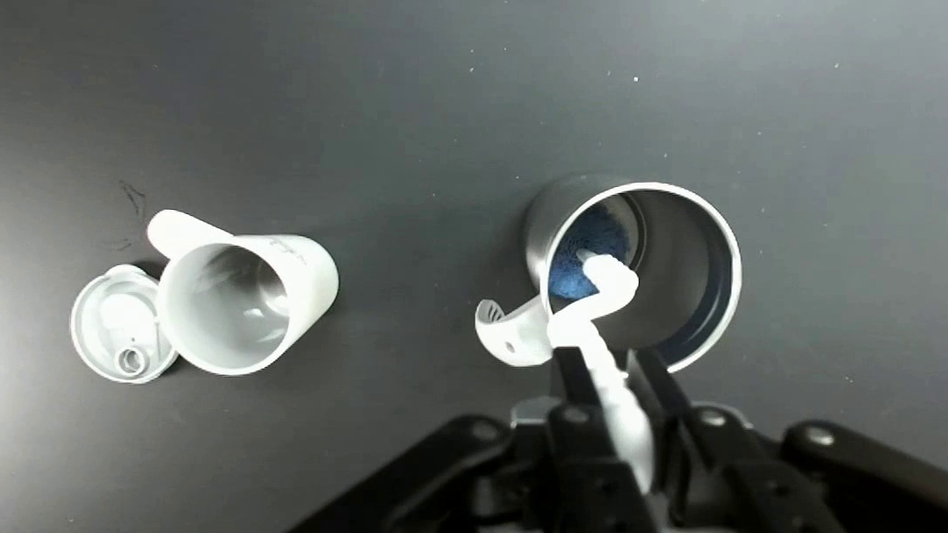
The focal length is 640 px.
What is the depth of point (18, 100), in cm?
49.3
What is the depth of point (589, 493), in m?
0.096
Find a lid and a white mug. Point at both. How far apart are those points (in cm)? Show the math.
Lid: at (124, 348), depth ≈ 51.5 cm
White mug: at (249, 284), depth ≈ 49.8 cm
Gap in the image plane ≈ 11.7 cm
Depth gap = 51.5 - 49.8 = 1.7 cm
Total distance = √(gap in the image plane² + depth gap²) = √(11.7² + 1.7²) = 11.8 cm
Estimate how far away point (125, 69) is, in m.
0.486
